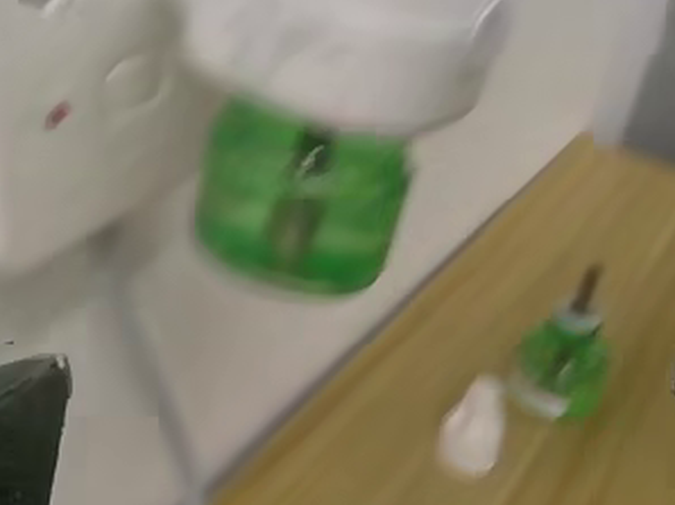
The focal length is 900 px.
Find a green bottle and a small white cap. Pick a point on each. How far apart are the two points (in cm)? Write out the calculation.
Green bottle: pixel (562, 358), depth: about 41.7 cm
Small white cap: pixel (472, 433), depth: about 39.1 cm
Difference in the image plane: about 5.6 cm
Depth difference = 41.7 - 39.1 = 2.6 cm
Distance = sqrt(difference in the image plane^2 + depth difference^2) = sqrt(5.6^2 + 2.6^2) = 6.2 cm
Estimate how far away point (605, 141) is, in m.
0.760
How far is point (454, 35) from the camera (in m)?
0.153
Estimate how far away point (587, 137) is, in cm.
68.2
